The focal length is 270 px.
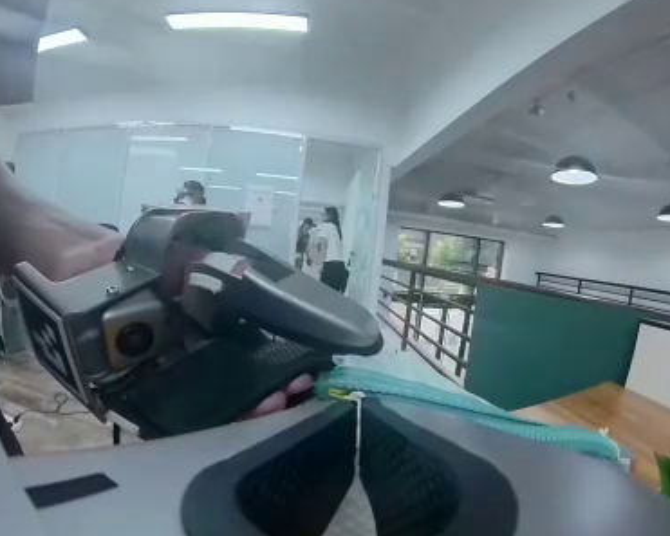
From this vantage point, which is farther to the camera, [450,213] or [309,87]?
[450,213]

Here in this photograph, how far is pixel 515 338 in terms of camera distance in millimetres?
930

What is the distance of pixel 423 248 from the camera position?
458.2cm

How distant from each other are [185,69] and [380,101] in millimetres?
2365

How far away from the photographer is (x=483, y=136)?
334.4 cm

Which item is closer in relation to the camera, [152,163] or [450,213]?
[152,163]

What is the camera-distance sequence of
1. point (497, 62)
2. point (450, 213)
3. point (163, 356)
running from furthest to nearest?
point (450, 213)
point (497, 62)
point (163, 356)

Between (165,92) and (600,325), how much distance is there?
418.5cm

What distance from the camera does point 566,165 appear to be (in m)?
2.181

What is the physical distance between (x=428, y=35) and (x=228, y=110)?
7.494 ft

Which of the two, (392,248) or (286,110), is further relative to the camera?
(392,248)

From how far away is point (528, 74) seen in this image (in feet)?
3.539

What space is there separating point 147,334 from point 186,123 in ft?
11.632

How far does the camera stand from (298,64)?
8.965ft

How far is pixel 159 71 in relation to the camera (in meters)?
2.590

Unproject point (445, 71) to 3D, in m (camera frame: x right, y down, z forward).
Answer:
(0.932, -1.736, 1.961)

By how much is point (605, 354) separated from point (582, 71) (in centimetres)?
297.7

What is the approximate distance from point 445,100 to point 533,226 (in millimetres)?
3718

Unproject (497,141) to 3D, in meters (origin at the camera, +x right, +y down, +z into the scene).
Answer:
(2.361, -1.880, 3.385)

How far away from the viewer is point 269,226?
2.999 metres

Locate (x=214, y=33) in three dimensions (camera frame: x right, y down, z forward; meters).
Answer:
(-1.433, -2.652, 2.429)

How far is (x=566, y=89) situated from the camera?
2.018 meters

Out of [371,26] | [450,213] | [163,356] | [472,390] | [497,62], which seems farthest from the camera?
[450,213]
